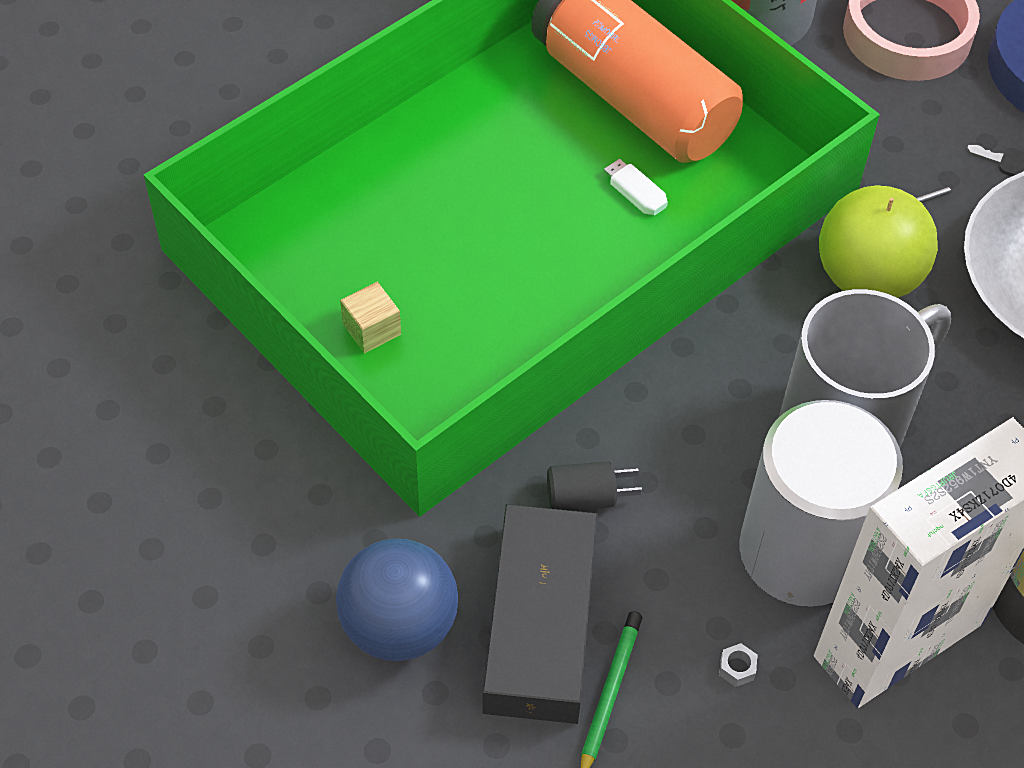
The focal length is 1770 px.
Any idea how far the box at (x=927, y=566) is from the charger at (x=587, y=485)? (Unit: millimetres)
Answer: 242 millimeters
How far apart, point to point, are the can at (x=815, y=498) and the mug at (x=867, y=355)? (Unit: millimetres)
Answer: 173 millimeters
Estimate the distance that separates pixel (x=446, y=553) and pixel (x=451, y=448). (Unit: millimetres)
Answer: 65 millimeters
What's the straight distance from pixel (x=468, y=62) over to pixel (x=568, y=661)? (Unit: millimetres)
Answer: 470 millimeters
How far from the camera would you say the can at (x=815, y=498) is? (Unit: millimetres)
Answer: 920 millimeters
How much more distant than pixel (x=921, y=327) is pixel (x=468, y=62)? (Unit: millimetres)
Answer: 225 millimeters
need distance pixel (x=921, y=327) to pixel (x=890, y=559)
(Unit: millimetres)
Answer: 198 millimeters
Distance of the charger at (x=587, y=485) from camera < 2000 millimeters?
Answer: yes
